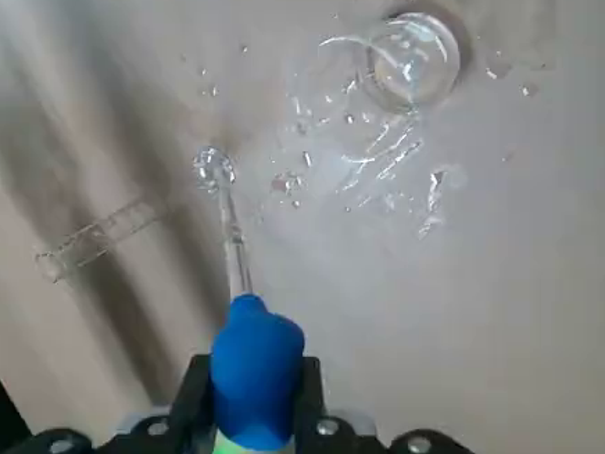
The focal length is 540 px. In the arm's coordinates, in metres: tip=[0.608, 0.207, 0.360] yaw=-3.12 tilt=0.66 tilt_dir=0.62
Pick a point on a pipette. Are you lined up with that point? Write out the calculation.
Pipette: pixel (239, 315)
Where the gripper would land if lowered straight down: (522, 86)
Gap right in the image ≈ -0.007 m
Gap up in the image ≈ 0.020 m (measured in the arm's xy plane; from this camera angle, the point appears below the landing spot)
Image right, in the arm's axes = (cos(yaw), sin(yaw)) = (cos(-3.12), sin(-3.12)) = (-1.000, -0.022)
Image up, in the arm's axes = (-sin(yaw), cos(yaw)) = (0.022, -1.000)
Move = gap right · image right + gap up · image up = -0.007 · (-1.000, -0.022) + 0.020 · (0.022, -1.000) = (0.007, -0.020) m
Target = tip + move = (0.608, 0.207) + (0.007, -0.020) = (0.615, 0.187) m
Length of the move = √(0.007² + (-0.020)²) = 0.021 m
Lined up (within 0.02 m)? 0.021 ≥ 0.02, so no
